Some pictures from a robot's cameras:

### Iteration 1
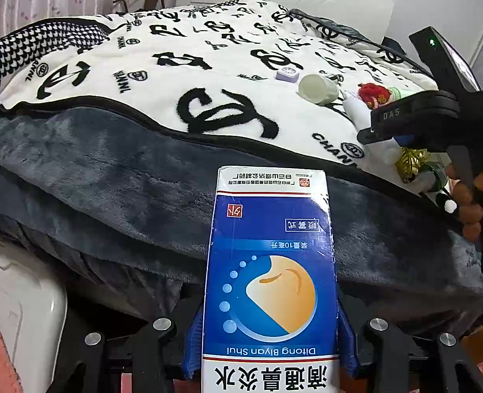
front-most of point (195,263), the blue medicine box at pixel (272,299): The blue medicine box at pixel (272,299).

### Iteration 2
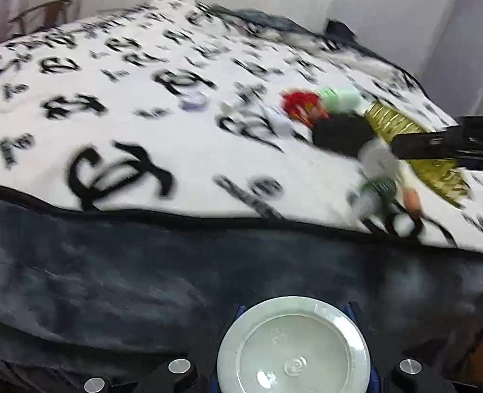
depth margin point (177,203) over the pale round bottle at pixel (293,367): 14.8 cm.
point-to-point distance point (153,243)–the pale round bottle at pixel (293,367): 14.1 cm.
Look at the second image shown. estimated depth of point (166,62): 56.7 cm.
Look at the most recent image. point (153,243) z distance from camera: 19.4 cm.
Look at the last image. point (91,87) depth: 40.6 cm.
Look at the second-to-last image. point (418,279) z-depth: 16.7 cm.
